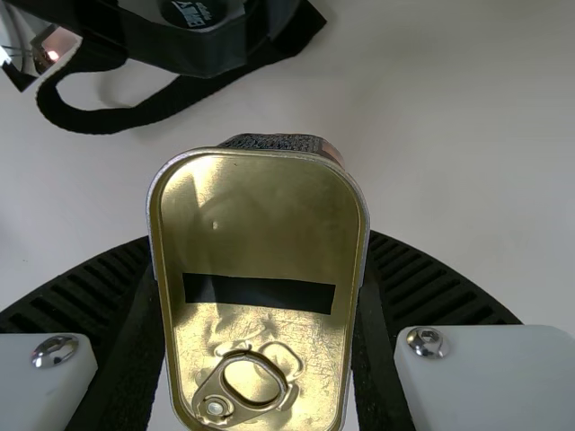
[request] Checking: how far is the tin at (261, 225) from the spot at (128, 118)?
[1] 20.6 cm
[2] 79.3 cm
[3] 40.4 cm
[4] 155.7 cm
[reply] 1
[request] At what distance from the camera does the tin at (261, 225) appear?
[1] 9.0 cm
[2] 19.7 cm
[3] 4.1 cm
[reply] 1
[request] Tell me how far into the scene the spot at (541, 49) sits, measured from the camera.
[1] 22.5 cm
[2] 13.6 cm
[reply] 1
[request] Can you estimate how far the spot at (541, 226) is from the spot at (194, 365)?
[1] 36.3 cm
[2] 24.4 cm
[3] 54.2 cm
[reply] 2
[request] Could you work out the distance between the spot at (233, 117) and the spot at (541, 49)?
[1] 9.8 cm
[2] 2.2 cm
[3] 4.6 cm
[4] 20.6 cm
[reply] 4
